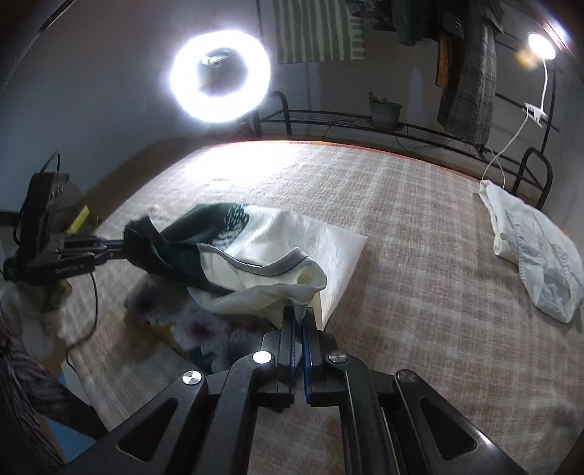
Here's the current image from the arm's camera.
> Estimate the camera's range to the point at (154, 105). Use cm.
roughly 162.9 centimetres
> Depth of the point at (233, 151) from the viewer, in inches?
roughly 19.4 inches
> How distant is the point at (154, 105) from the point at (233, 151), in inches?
roughly 86.0 inches
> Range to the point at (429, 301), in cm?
roughly 17.3 centimetres
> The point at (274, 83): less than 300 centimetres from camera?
yes
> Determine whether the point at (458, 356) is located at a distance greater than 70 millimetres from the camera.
yes
